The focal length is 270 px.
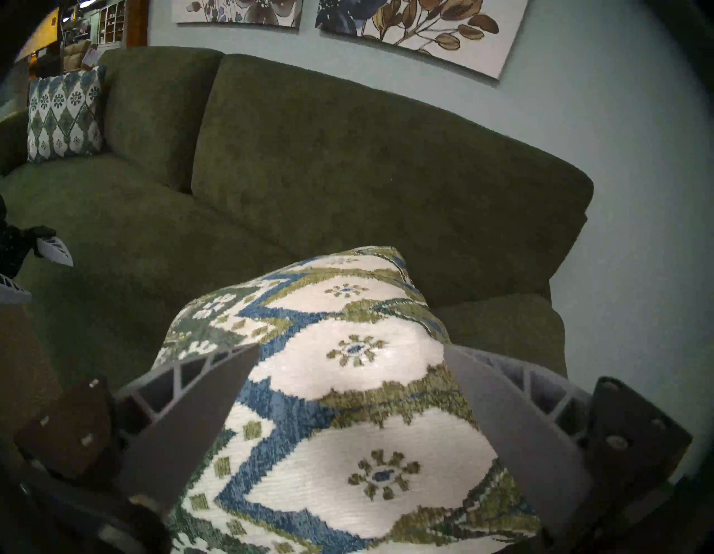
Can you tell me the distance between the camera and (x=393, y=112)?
1.789 feet

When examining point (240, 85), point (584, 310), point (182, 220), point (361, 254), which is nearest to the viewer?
point (361, 254)

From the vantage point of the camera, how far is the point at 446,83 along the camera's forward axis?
28.81 inches

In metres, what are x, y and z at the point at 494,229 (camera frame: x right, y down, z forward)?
(0.274, -0.087, 0.506)

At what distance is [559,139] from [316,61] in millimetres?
827

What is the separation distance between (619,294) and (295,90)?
1.17 m

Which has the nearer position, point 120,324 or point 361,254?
point 361,254

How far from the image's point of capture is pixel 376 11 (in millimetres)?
674

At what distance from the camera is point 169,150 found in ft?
2.55

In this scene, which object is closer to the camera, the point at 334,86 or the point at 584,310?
the point at 334,86

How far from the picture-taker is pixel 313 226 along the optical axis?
2.152ft

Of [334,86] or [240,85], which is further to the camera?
[240,85]

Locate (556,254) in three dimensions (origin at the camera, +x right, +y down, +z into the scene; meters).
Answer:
(0.405, -0.041, 0.497)

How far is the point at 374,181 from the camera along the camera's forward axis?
22.48 inches

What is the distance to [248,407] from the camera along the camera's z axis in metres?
0.18

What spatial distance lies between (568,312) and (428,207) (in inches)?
30.69

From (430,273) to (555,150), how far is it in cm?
55.6

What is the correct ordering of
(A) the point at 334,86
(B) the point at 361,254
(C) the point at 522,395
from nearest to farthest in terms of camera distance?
(C) the point at 522,395 < (B) the point at 361,254 < (A) the point at 334,86

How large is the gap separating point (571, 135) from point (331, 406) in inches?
35.88

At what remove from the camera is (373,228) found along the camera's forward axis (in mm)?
594

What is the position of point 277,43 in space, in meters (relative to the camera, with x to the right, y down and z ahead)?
(-0.281, -0.867, 0.891)

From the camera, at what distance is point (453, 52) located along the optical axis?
65.8 cm

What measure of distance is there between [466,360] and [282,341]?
0.521 ft
